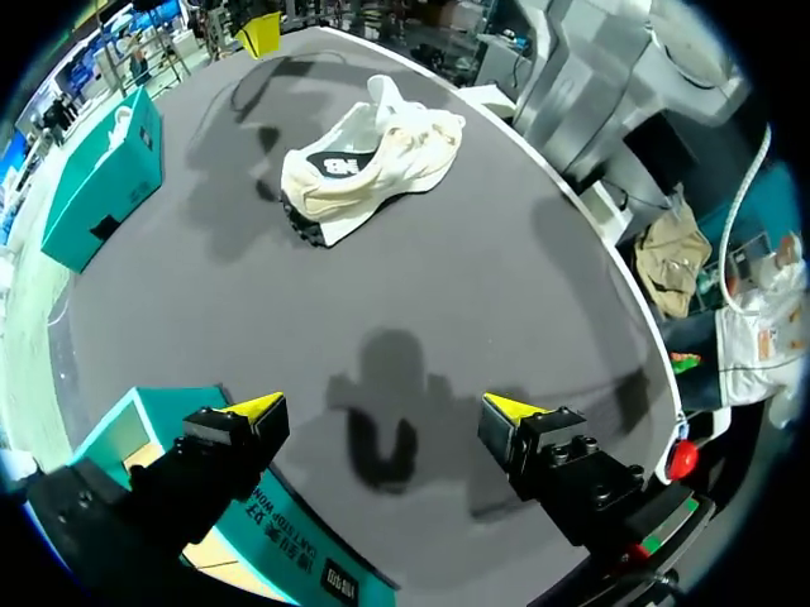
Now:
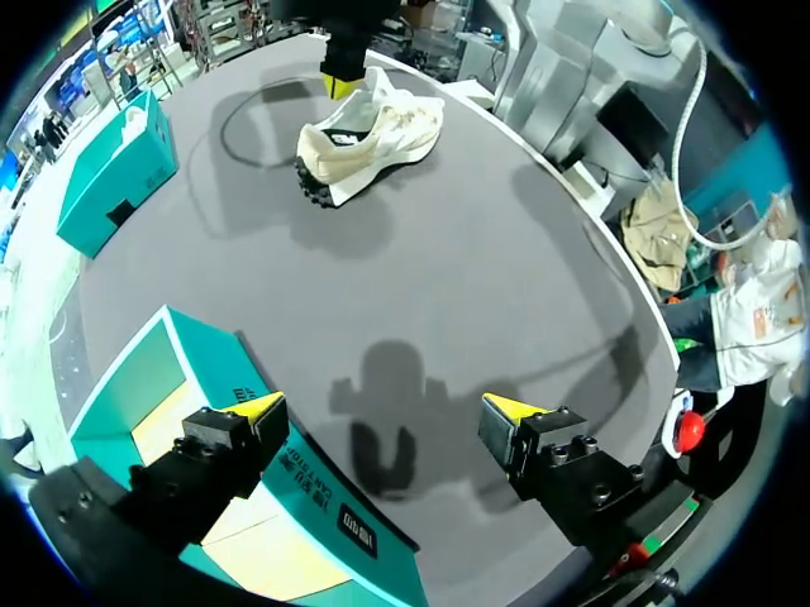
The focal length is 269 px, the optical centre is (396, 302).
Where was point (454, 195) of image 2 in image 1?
[468, 234]
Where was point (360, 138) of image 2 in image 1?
[360, 163]
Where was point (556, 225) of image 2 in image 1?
[577, 271]
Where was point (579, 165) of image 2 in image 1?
[598, 184]
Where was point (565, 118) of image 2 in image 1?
[591, 138]
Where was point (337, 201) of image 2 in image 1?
[329, 240]
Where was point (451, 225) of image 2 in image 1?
[461, 273]
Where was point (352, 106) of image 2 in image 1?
[352, 123]
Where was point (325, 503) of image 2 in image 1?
[310, 564]
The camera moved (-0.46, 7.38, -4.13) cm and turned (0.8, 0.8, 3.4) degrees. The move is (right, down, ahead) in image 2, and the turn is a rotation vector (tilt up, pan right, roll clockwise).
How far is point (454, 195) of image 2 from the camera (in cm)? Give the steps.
Same point in image 1: (468, 234)
Lens distortion: too large to triangulate
Depth by eye ~ 38.5 cm
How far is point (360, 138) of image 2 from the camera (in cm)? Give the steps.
Same point in image 1: (360, 163)
Lens distortion: too large to triangulate
Depth by eye ~ 32.2 cm
